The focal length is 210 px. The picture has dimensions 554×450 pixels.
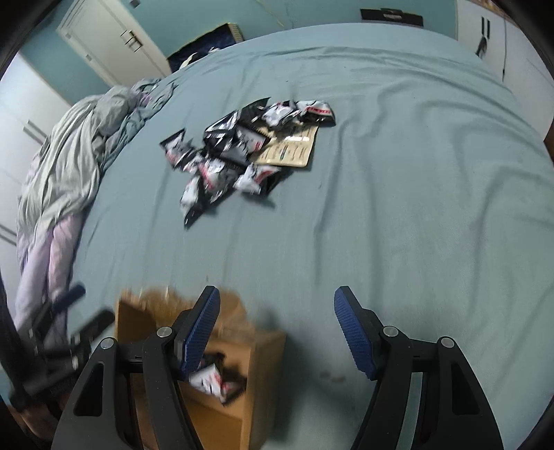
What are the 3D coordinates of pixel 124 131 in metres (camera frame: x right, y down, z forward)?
(-0.488, -0.332, 0.493)

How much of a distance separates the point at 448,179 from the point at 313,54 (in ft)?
1.352

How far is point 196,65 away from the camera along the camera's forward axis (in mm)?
602

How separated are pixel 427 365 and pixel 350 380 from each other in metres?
0.129

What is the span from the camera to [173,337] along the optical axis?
7.1cm

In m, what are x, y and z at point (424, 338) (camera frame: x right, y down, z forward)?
(0.138, 0.097, 0.146)

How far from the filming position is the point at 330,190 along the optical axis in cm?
22.9

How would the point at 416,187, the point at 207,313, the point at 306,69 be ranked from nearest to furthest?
1. the point at 207,313
2. the point at 416,187
3. the point at 306,69

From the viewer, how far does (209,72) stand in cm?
50.0

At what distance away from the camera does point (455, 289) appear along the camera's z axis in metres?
0.149

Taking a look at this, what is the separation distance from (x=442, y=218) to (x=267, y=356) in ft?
0.706

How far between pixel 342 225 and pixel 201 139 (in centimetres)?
29.8

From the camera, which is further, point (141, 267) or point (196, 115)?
point (196, 115)

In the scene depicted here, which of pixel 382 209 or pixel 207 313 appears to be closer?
pixel 207 313

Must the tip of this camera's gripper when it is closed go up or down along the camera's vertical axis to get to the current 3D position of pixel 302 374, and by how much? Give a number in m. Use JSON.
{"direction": "down", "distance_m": 0.098}

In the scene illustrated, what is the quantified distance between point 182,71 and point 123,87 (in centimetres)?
26.6

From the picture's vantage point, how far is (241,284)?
8.88 inches

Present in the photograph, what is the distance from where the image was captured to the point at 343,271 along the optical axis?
0.642 feet

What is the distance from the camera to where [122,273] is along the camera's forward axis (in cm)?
30.1

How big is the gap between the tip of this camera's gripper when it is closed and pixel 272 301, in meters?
0.085

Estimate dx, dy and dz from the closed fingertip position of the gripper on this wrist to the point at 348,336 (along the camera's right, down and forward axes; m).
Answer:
(0.033, 0.012, -0.040)

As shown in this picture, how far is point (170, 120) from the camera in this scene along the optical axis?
0.440 m

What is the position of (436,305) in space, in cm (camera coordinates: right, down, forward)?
(15.0, 6.7, 15.2)

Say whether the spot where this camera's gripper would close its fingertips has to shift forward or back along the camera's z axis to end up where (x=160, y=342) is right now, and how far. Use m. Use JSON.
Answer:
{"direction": "back", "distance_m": 0.063}

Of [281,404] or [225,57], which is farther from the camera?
[225,57]

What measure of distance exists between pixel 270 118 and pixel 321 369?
305 millimetres

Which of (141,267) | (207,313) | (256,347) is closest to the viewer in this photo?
(207,313)
